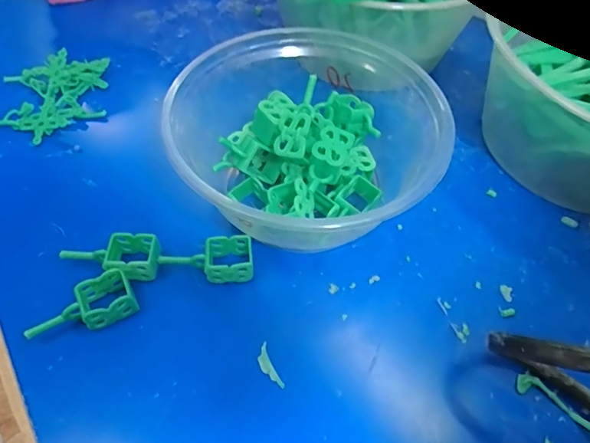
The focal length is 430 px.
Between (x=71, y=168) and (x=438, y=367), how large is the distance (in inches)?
9.04

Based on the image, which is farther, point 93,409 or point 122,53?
point 122,53

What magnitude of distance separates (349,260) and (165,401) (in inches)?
4.35

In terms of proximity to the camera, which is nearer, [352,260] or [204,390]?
[204,390]

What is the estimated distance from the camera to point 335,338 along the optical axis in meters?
0.205

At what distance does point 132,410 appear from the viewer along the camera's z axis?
0.183 m

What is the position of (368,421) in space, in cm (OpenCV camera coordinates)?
(3.2, 8.6, 18.4)

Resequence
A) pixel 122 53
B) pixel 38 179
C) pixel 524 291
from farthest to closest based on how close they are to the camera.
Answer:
pixel 122 53 > pixel 38 179 > pixel 524 291

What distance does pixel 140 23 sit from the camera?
13.81 inches

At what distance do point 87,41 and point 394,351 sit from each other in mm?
307

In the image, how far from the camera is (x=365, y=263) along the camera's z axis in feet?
0.747

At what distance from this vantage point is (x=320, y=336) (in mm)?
205

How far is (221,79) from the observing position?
0.237 meters

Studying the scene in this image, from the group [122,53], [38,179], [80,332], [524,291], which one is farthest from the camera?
[122,53]

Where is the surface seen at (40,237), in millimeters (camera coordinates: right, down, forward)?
(-134, 9, 227)

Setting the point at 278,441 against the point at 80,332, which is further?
the point at 80,332

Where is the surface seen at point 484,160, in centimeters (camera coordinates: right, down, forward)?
(12.1, -3.9, 27.5)

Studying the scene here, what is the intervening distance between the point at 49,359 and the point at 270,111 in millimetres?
157

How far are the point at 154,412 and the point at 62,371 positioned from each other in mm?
46

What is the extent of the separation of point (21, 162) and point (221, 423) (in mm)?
195

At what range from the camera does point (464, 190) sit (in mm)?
259

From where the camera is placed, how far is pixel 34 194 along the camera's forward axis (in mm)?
243

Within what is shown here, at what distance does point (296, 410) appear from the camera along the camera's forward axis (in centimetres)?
18.6
